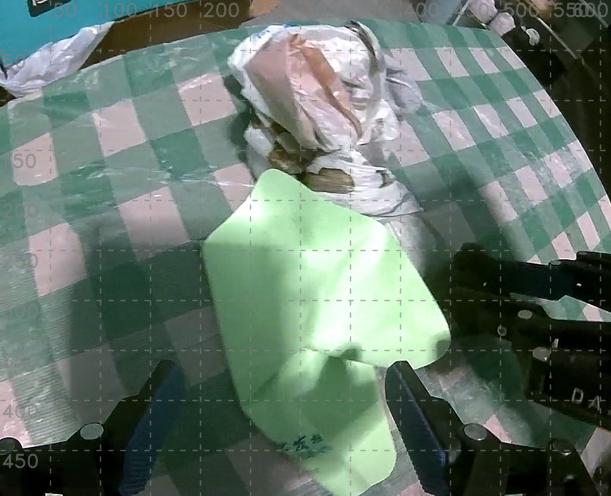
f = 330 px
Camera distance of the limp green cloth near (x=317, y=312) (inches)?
Seen from the camera, the limp green cloth near (x=317, y=312) lies at a depth of 6.1 inches.
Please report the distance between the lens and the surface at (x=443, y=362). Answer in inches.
Along the camera's viewing axis, the surface at (x=443, y=362) is 6.8 inches out.
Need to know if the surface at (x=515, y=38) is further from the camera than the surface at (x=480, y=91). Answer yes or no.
Yes
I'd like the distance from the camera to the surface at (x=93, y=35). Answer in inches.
Along the camera's viewing axis, the surface at (x=93, y=35) is 10.2 inches out.
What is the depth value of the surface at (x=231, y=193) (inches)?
The distance between the lens and the surface at (x=231, y=193) is 7.0 inches.
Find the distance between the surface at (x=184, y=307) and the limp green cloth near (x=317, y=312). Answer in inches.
A straight line from the surface at (x=184, y=307) to the limp green cloth near (x=317, y=312) would be 2.5 inches long.
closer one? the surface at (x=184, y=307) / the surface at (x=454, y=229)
The nearer to the camera, of the surface at (x=184, y=307) and the surface at (x=454, y=229), is the surface at (x=184, y=307).
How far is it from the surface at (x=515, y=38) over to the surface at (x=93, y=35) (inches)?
The straight-line distance between the surface at (x=515, y=38) and the surface at (x=93, y=35) is 40.7 inches.
